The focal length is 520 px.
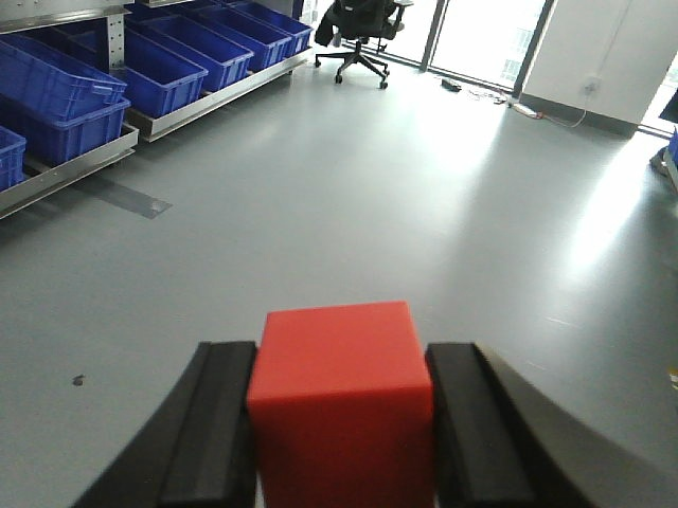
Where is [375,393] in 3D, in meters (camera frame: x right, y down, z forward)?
(0.006, 0.027, 0.091)

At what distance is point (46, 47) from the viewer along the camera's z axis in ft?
6.354

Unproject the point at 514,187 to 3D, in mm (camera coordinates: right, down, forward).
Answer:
(939, -257, 2839)

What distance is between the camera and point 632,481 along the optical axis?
0.226 feet

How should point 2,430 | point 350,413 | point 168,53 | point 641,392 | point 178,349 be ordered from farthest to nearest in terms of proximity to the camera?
point 168,53 → point 641,392 → point 178,349 → point 2,430 → point 350,413

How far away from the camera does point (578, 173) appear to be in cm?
319.4

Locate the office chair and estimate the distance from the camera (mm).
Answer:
[366, 25], 3779 mm

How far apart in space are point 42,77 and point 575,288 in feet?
6.663

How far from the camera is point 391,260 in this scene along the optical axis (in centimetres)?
203.1

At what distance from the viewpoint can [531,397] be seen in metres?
0.091

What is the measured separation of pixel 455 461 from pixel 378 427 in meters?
0.016

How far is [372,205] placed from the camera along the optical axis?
2381mm

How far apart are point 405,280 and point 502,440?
6.142 feet

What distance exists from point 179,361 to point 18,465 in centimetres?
42.2

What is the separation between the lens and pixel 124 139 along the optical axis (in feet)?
6.645

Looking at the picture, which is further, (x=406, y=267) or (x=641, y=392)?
(x=406, y=267)

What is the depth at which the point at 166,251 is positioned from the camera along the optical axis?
183.0 cm

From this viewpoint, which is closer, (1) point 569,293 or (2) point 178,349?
(2) point 178,349
